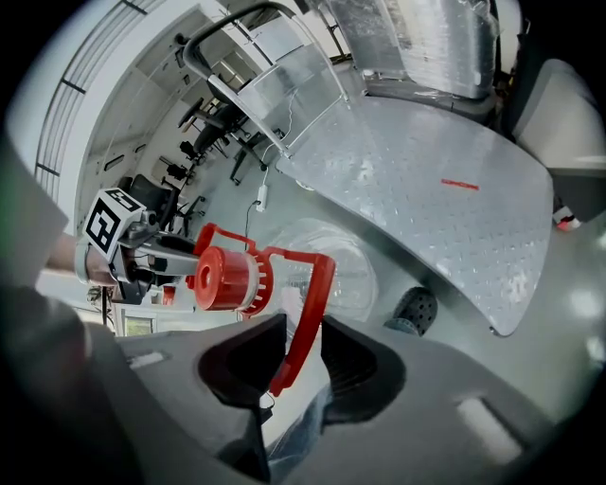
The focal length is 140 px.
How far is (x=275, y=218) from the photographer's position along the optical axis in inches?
33.64

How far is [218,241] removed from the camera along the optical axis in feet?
3.803

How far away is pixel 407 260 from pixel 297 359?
518 millimetres

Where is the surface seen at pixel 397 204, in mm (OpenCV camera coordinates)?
(251, -121, 346)

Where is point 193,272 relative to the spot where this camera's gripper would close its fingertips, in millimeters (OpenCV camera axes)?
(-154, -18, 70)

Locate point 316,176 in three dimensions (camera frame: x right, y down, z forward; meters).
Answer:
(0.044, -0.273, 0.514)

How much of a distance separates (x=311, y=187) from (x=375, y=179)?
0.743 feet

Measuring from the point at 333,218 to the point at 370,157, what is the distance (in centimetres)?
30.0

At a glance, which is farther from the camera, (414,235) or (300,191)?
(300,191)

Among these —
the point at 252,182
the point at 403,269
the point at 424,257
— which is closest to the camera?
the point at 424,257

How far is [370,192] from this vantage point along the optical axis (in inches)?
15.44

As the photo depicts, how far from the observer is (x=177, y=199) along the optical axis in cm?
129.1

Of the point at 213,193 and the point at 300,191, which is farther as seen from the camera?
the point at 213,193

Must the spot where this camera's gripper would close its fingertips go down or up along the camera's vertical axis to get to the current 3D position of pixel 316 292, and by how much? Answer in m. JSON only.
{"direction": "up", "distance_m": 0.026}

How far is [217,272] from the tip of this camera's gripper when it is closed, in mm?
79

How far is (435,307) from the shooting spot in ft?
1.076

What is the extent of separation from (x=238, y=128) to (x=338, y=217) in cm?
113.6

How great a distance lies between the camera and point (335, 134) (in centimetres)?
52.8

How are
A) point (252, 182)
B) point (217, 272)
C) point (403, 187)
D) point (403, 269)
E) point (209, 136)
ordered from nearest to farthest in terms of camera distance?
point (217, 272) < point (403, 187) < point (403, 269) < point (209, 136) < point (252, 182)

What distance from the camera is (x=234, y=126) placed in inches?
34.02

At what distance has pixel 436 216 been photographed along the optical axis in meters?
0.286

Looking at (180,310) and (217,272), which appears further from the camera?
(180,310)

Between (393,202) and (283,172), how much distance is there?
0.506 m

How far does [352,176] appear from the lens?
0.435m

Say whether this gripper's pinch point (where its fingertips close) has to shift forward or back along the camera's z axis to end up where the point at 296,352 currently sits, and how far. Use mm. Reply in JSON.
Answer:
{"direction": "back", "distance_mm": 22}

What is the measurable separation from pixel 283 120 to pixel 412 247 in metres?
1.715

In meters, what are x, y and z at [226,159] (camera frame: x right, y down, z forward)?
(-1.130, -1.279, 1.736)
